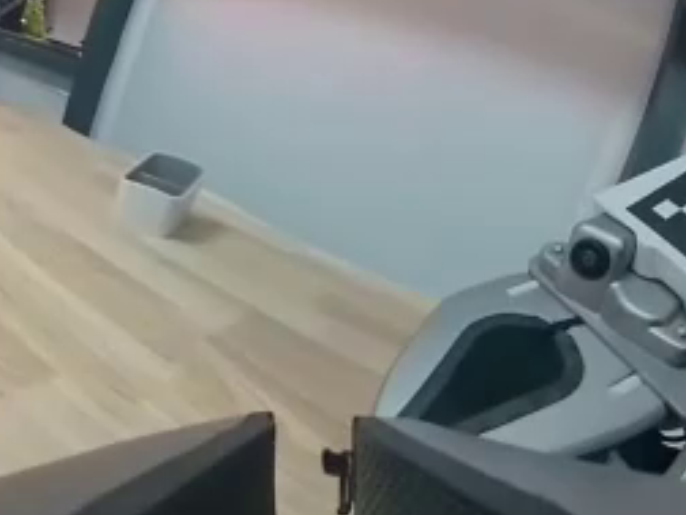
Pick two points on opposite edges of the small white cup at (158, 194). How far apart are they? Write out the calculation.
Actual span ≈ 10.0 cm
Edge pixels: (123, 182), (191, 207)
Span in pixels = √((191 − 123)² + (207 − 182)²) = 72 px
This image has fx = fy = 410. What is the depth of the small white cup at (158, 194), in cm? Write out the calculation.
Distance from the camera = focal length × actual span / span in pixels = 410 × 10.0 / 72 = 56.9 cm
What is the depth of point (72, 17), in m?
1.604
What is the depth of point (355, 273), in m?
0.713
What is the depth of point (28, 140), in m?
0.750
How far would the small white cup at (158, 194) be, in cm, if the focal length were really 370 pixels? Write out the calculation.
Distance from the camera = focal length × actual span / span in pixels = 370 × 10.0 / 72 = 51.4 cm
